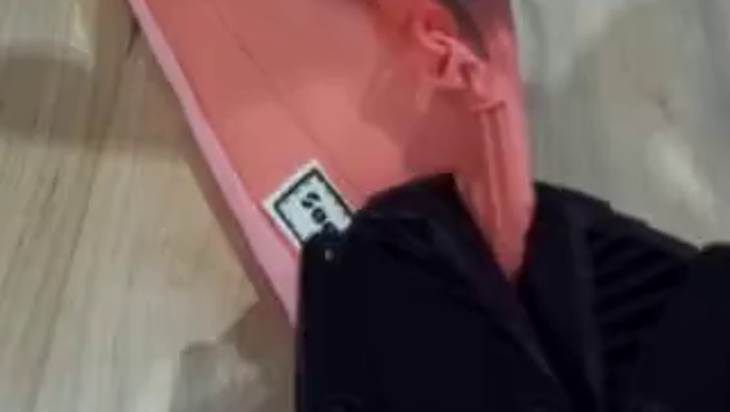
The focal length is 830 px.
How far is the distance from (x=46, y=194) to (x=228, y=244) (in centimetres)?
5.6

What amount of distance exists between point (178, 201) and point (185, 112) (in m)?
0.027

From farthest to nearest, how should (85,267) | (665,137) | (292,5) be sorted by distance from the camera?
(665,137)
(85,267)
(292,5)

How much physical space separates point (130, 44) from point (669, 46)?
229 millimetres

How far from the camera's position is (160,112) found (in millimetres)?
263

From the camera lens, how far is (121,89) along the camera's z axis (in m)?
0.261

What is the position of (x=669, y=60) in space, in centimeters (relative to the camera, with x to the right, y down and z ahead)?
(12.7, -6.2, 35.9)

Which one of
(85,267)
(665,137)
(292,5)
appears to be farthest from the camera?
(665,137)

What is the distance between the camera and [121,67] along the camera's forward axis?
0.265m

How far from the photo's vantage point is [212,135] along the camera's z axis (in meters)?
0.238

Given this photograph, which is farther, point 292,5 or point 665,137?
point 665,137

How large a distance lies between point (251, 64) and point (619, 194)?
161 mm

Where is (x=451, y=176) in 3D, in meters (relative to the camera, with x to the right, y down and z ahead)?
(0.019, -0.007, 0.192)

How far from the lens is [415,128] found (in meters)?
0.203

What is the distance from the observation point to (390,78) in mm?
207

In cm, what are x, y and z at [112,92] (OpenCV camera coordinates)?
(-8.2, -3.7, 26.0)

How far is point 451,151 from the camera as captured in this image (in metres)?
0.197

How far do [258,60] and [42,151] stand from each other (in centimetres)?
7.8

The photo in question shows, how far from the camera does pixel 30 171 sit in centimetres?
23.9

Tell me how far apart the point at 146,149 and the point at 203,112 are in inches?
1.53

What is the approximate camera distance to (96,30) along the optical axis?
0.880ft

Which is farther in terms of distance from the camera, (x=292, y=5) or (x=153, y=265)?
(x=153, y=265)

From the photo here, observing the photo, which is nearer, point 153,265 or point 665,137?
point 153,265
